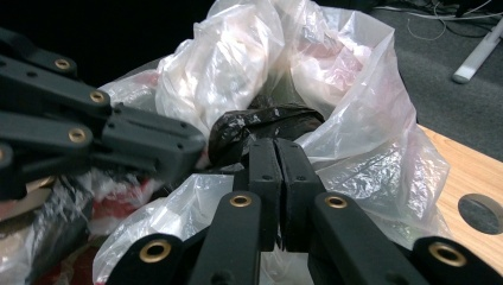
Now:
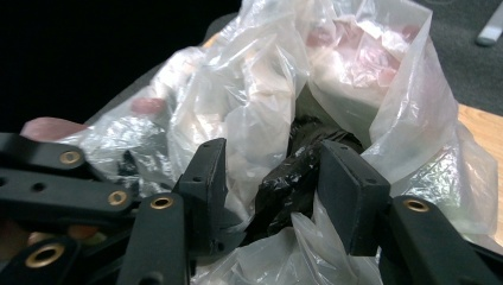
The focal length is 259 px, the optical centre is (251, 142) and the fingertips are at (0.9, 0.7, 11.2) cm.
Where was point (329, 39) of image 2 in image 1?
[317, 49]
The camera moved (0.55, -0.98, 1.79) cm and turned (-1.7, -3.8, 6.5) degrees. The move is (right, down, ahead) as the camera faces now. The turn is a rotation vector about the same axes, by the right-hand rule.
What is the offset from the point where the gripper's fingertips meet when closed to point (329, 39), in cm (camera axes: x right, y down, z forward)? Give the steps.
Match in image 1: (317, 49)
Lens distortion: small
Corrected for the turn = (317, 49) rotated by (1.7, 3.8, -6.5) degrees = (325, 30)
Disparity in y = 30 - 39 = -9 px, too small to triangulate
Estimated depth ≈ 15.2 cm
Right of the camera = (x - centre x) × depth / focal length = (329 - 251) × 15.2 / 259 = 4.6 cm
Down from the camera = (y - centre y) × depth / focal length = (39 - 142) × 15.2 / 259 = -6.0 cm
From the fingertips = (right, down, depth) - fingertips = (4.6, -6.0, 15.2) - (0.9, 0.7, 11.2) = (3.7, -6.7, 4.0) cm
Is that point where the fingertips would close? no
